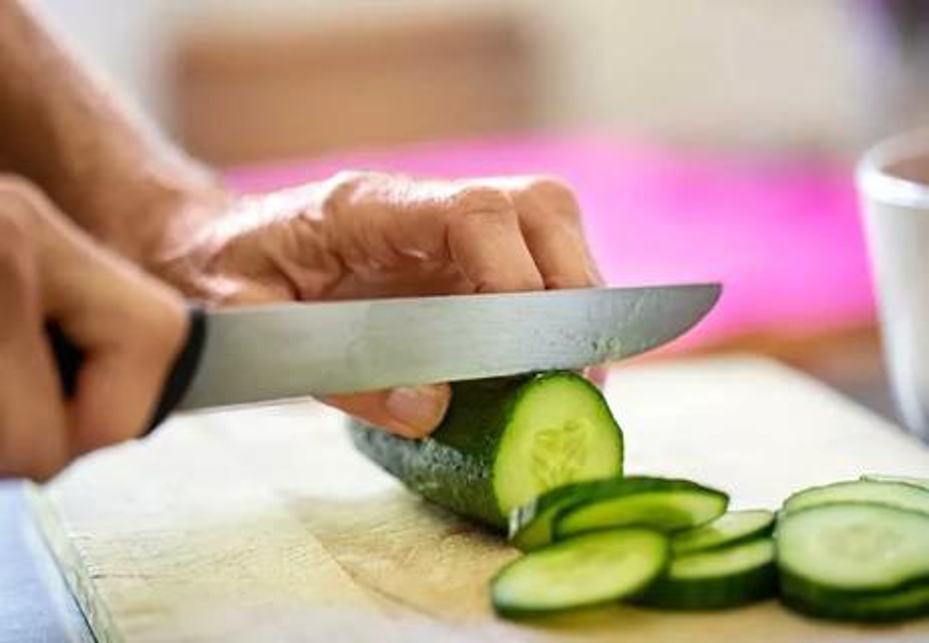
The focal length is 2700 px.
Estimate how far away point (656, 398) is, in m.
1.076
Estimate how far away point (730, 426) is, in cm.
102.1
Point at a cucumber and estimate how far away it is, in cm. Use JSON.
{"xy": [503, 445], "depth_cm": 87.2}
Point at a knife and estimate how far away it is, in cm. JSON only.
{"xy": [407, 344], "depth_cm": 85.6}
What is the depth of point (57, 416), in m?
0.777
